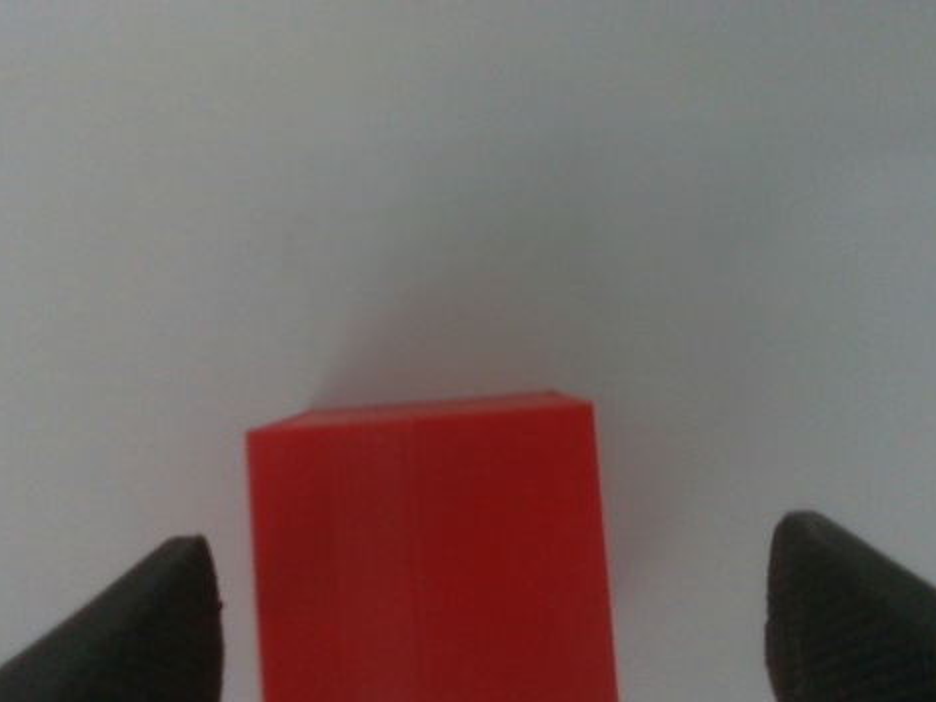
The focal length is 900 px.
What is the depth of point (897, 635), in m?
0.087
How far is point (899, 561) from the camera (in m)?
0.176
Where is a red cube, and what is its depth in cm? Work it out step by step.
Location: (427, 513)
Opposite edges: (256, 577), (603, 554)
Size in pixels = sqrt((603 - 256)^2 + (577 - 554)^2) = 348 px
True size: about 5.3 cm
Distance from the camera = focal length * true size / size in pixels = 900 * 5.3 / 348 = 13.7 cm
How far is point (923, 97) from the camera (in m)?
0.175
